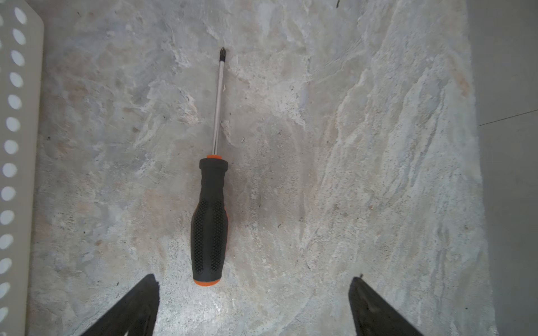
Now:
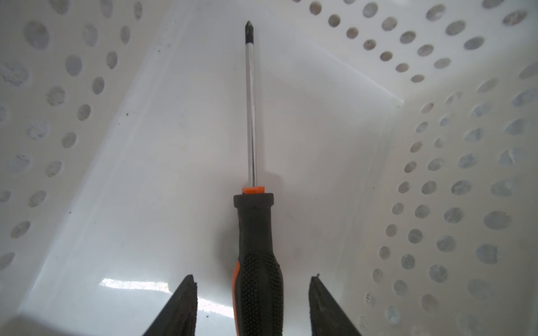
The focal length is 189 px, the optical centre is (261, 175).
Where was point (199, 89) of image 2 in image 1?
out of view
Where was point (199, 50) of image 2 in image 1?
out of view
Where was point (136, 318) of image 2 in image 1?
out of view
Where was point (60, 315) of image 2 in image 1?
out of view
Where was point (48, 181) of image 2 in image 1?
out of view
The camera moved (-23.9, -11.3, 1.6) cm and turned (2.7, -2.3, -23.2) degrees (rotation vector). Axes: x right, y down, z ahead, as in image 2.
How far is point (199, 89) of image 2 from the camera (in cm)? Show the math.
In image 1: out of view, so can't triangulate
Estimated depth ≈ 12.7 cm
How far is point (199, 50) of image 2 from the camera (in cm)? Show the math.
In image 1: out of view, so can't triangulate
Estimated depth ≈ 12.7 cm
